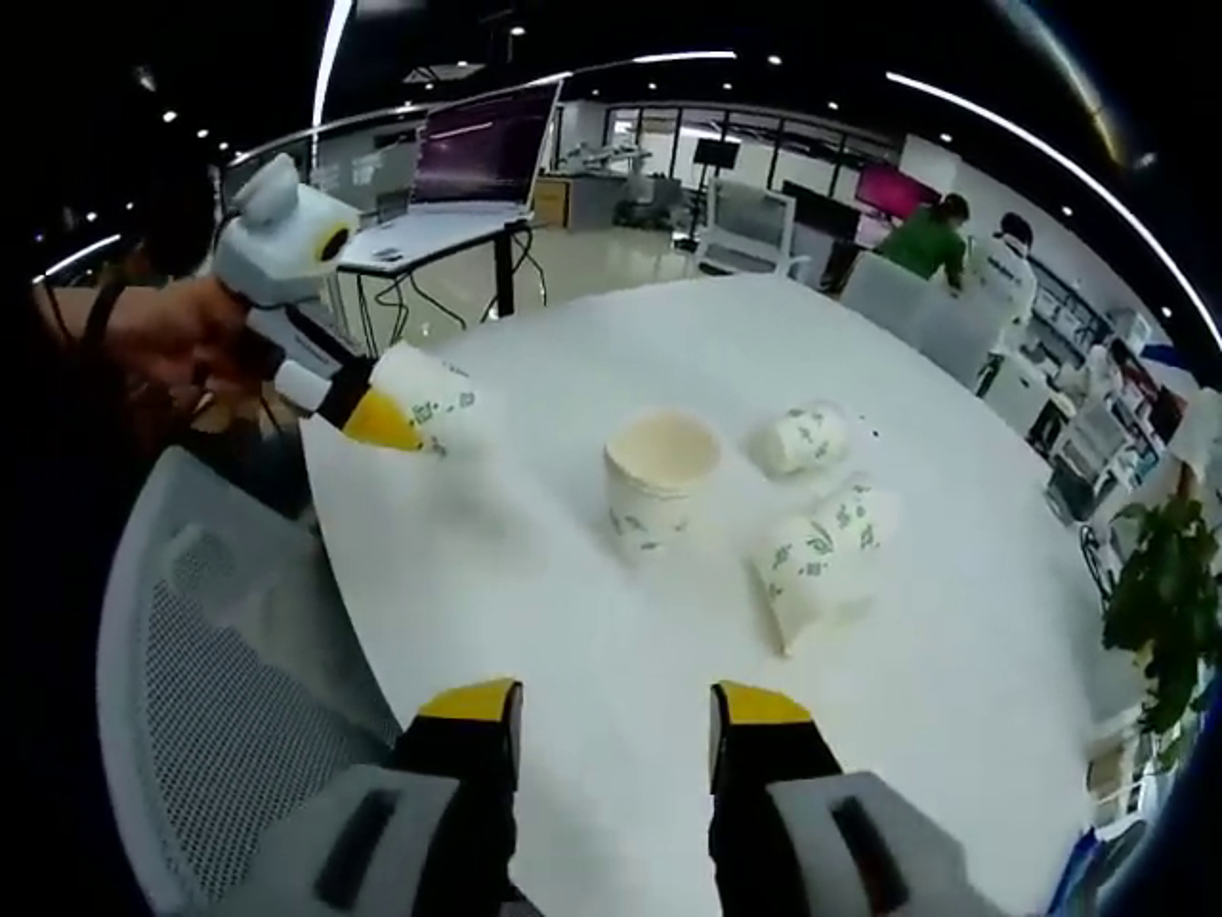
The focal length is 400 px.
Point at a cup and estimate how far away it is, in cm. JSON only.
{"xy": [659, 459], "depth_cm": 23.2}
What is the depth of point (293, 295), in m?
0.163
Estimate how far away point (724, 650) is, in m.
0.254
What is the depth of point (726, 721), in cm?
7.9
